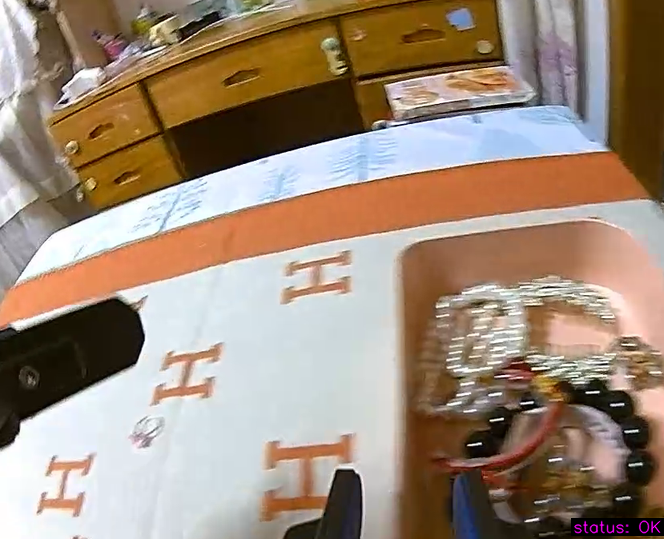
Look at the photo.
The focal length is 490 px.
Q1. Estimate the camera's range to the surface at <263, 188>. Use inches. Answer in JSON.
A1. {"answer_in": 18.7}

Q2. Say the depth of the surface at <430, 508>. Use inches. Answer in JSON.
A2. {"answer_in": 7.0}

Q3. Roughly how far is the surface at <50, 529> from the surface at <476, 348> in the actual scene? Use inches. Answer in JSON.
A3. {"answer_in": 11.0}

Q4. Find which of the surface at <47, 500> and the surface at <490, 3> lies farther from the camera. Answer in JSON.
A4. {"answer": "surface at <490, 3>"}

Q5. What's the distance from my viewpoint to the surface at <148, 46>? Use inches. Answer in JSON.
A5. {"answer_in": 55.2}

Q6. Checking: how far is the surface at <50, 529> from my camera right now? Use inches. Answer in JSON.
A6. {"answer_in": 9.4}

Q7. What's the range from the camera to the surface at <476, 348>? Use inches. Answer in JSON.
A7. {"answer_in": 9.5}

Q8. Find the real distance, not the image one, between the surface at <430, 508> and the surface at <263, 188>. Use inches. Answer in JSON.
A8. {"answer_in": 14.2}

